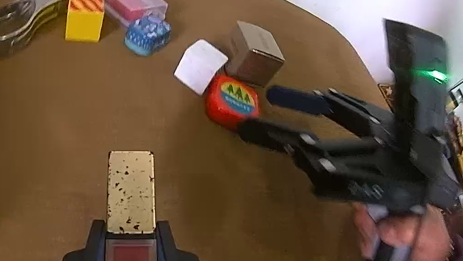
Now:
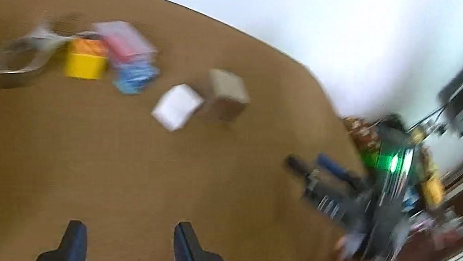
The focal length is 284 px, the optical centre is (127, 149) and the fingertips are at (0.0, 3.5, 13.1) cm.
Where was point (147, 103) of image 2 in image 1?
[160, 66]
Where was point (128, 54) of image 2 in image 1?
[134, 9]
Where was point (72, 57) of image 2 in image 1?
[66, 16]
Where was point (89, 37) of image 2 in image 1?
out of view
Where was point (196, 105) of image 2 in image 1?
[219, 65]
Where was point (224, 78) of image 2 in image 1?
[252, 32]
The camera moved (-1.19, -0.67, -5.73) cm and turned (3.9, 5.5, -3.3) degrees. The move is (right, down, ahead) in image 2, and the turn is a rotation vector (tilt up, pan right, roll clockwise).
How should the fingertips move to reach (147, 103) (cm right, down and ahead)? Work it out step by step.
In image 1: (160, 66)
Lens distortion: too large to triangulate
Depth ≈ 31.1 cm
Right of the camera = (x - centre x) × depth / focal length = (147 - 127) × 31.1 / 284 = 2.2 cm
Down from the camera = (y - centre y) × depth / focal length = (103 - 149) × 31.1 / 284 = -5.0 cm
Offset = (right, down, depth) - fingertips = (2.2, -5.0, 31.1) - (0.0, 3.5, 13.1) = (2.2, -8.5, 18.0) cm
If I closed now, would that point be between the fingertips? no
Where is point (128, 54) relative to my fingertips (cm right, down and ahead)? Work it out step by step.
In image 1: (134, 9)
Lens distortion: too large to triangulate
Depth ≈ 30.9 cm
Right of the camera ≈ 0.1 cm
Down from the camera ≈ -10.7 cm
Offset = (right, down, depth) - fingertips = (0.1, -10.7, 30.9) - (0.0, 3.5, 13.1) = (0.1, -14.2, 17.8) cm
If I closed now, would that point be between the fingertips? no
